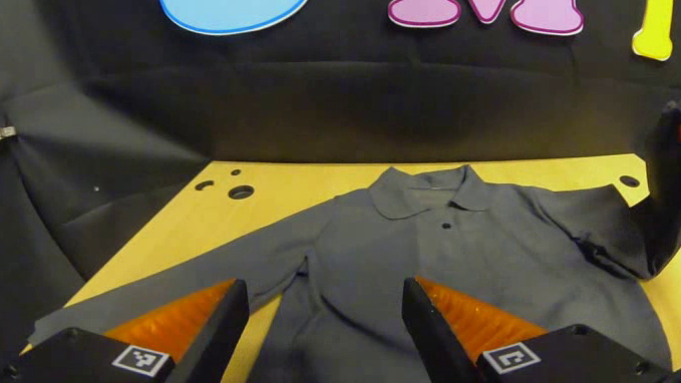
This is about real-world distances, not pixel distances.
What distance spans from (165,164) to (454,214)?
641mm

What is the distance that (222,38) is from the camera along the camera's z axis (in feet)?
1.55

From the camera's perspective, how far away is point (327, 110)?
0.58 meters

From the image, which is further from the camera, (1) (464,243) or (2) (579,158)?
(2) (579,158)

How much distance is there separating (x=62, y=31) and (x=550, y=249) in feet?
3.44

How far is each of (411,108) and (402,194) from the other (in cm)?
17.7

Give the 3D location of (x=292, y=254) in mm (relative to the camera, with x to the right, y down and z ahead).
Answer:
(-66, 101, 439)

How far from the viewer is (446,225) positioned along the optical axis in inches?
19.33

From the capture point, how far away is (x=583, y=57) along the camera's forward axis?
0.43m

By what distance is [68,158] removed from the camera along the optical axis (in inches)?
21.38

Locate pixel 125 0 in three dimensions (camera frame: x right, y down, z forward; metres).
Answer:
(-0.410, -0.392, 0.402)

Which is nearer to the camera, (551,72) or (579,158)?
(551,72)

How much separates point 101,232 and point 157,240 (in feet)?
1.04

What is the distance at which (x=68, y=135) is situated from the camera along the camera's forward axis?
1.738 feet

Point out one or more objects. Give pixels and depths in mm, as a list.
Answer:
- shirt (375, 335): 303 mm

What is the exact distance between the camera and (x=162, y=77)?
0.53 metres

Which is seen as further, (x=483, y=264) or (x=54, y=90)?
(x=54, y=90)

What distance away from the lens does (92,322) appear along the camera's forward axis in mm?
294
